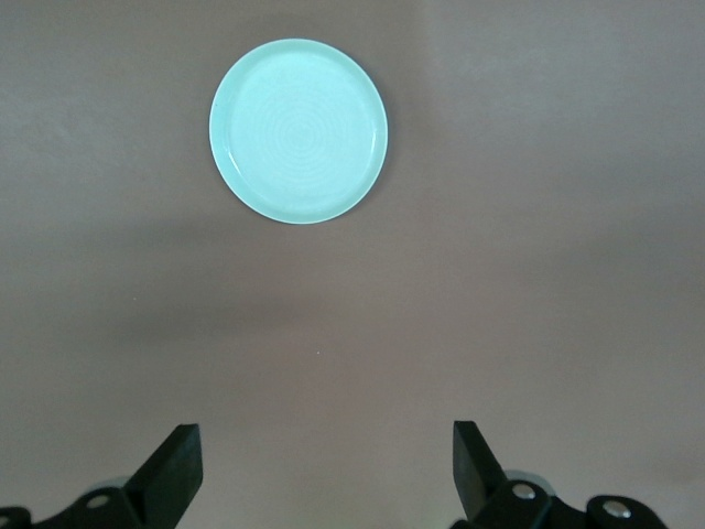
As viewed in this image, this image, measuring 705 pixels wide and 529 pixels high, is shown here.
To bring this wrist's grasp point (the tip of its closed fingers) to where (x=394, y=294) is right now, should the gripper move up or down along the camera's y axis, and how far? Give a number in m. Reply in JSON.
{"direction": "up", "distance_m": 0.032}

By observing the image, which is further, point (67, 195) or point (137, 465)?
point (137, 465)

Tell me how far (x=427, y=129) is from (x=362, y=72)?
0.297 feet

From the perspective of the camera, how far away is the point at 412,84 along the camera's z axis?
44.8 cm

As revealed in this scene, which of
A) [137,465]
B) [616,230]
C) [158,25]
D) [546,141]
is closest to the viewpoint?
[158,25]

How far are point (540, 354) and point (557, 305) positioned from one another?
67 mm

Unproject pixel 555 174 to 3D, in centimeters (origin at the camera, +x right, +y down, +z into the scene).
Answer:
(22.5, -10.7, 47.8)

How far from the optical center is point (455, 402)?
0.557 metres

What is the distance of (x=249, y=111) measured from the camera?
1.475ft

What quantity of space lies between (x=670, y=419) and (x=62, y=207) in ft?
2.654

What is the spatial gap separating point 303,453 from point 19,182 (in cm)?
46.7

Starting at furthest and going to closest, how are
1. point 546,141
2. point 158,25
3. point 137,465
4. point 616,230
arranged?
1. point 137,465
2. point 616,230
3. point 546,141
4. point 158,25

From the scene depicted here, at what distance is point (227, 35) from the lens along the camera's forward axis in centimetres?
43.0

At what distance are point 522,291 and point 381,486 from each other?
331 millimetres

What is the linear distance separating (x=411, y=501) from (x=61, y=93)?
0.661 m

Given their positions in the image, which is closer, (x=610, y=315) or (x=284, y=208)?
(x=284, y=208)

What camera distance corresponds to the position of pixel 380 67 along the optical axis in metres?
0.443

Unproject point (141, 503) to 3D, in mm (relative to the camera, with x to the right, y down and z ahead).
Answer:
(-57, 62, 112)

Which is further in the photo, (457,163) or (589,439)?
(589,439)

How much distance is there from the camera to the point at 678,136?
47.0cm

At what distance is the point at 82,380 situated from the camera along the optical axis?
1.746 feet

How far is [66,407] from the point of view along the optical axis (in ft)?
1.779

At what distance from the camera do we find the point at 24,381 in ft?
1.740

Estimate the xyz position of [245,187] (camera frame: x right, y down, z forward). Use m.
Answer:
(-0.122, -0.090, 0.470)

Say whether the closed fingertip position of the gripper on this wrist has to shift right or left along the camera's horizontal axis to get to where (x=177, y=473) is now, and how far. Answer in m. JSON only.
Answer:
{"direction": "left", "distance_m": 0.044}

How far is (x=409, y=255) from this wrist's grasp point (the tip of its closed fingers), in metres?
0.352

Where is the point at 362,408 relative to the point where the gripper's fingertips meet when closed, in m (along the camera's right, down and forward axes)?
(0.019, 0.119, 0.391)
